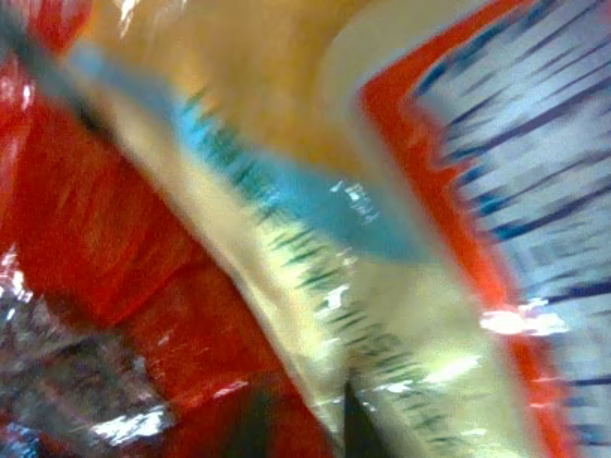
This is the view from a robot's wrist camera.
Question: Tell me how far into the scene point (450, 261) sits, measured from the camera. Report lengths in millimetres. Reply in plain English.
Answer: The range from the camera to point (450, 261) is 80 millimetres.

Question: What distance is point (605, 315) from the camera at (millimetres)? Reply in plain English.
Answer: Looking through the camera, point (605, 315) is about 74 millimetres away.

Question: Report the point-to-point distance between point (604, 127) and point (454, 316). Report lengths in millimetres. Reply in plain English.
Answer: In the real scene, point (604, 127) and point (454, 316) are separated by 37 millimetres, point to point.

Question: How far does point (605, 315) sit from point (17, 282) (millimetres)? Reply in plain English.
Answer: Between point (17, 282) and point (605, 315), the distance is 99 millimetres.

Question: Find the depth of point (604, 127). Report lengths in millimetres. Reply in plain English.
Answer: Looking through the camera, point (604, 127) is about 66 millimetres away.

